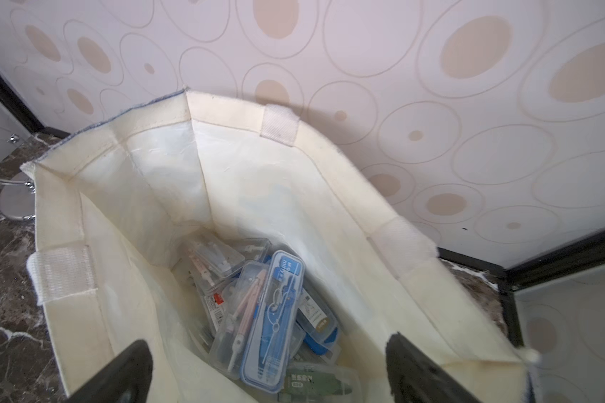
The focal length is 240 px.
how far from the bag at pixel column 133, row 156 are the gripper tips right now
Reply in plain English.
Distance from the fingertips to the bag at pixel column 133, row 156: 9.7 inches.

